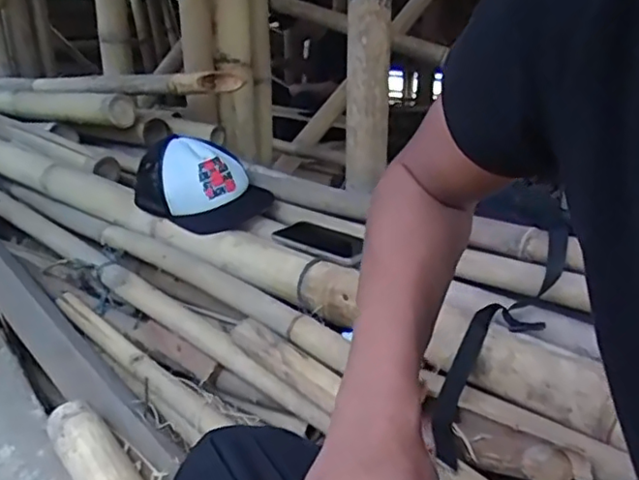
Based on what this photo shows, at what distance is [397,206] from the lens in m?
0.451

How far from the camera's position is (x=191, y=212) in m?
1.030

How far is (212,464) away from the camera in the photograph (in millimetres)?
470

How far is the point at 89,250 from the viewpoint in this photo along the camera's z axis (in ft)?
3.412

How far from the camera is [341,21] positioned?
1418mm

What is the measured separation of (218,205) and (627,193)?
85.4 cm

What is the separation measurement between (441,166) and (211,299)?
55.5 cm

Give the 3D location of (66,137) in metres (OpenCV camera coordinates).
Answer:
(-0.598, -0.241, 1.453)

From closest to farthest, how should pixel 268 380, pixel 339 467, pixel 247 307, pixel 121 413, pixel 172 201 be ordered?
pixel 339 467
pixel 121 413
pixel 268 380
pixel 247 307
pixel 172 201

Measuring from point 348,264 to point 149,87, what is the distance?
0.654 m

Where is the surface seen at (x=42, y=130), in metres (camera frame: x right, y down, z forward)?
(-0.659, -0.261, 1.462)

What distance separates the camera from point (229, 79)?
1201 mm

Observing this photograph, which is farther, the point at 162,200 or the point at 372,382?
the point at 162,200

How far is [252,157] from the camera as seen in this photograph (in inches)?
59.97

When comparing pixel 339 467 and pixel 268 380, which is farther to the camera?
pixel 268 380

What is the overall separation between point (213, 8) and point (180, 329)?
791 millimetres

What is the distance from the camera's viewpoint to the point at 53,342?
81.3 cm

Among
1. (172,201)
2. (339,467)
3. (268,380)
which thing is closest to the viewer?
(339,467)

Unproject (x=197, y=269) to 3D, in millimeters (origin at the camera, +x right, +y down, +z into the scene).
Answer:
(-189, 46, 960)

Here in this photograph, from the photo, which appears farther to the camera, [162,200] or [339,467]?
[162,200]

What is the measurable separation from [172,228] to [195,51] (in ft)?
1.673

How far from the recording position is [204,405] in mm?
768

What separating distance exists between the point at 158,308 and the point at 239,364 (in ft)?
0.590
